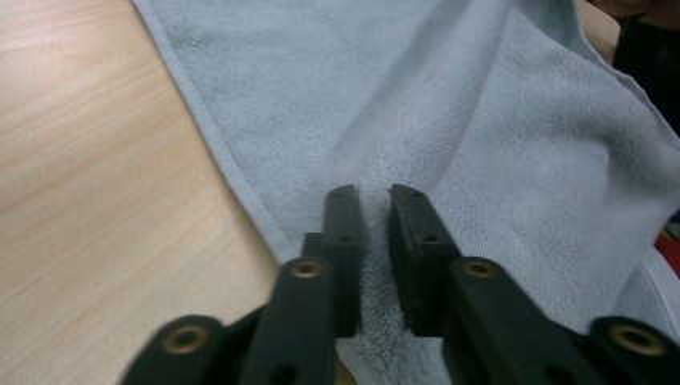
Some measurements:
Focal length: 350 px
Q: How far away does the surface at x=515, y=103 sit from the point where this was shot?
A) 10.6 centimetres
B) 22.6 centimetres
A: B)
Q: How far into the scene is the surface at x=247, y=40, counting from the camera?
A) 19.5 centimetres
B) 39.2 centimetres
C) 9.7 centimetres
D) 78.9 centimetres
A: A)
Q: Please compare the surface at x=454, y=117 and the surface at x=214, y=305 and say which is nearer to the camera.
A) the surface at x=454, y=117
B) the surface at x=214, y=305
A: B)
Q: Range to the surface at x=105, y=122?
A) 68.0 centimetres
B) 31.9 centimetres
C) 144.9 centimetres
D) 15.0 centimetres
A: D)
Q: Distance of the surface at x=148, y=47 from the lens?
A) 26.1 centimetres
B) 54.3 centimetres
C) 37.6 centimetres
D) 18.1 centimetres
A: D)
Q: What's the camera depth reading for the surface at x=390, y=283?
A) 22.6 centimetres
B) 15.1 centimetres
C) 6.8 centimetres
D) 10.1 centimetres
A: D)
Q: Give an estimate of the distance between the surface at x=148, y=47 and the surface at x=454, y=117.
A) 16.1 centimetres
B) 8.1 centimetres
A: A)
